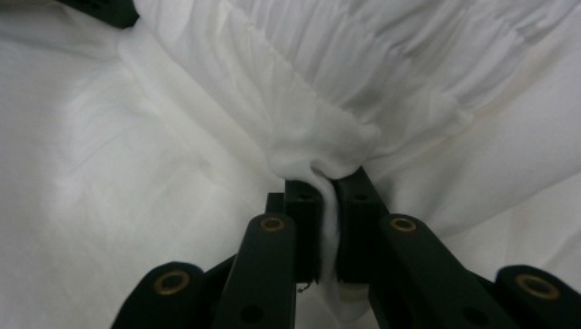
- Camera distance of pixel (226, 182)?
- Around 123 mm.
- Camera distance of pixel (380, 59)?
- Around 97 mm.
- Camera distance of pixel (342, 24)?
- Around 97 mm.
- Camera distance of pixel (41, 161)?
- Around 132 mm.
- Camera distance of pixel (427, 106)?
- Around 101 mm.
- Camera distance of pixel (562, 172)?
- Around 93 mm.
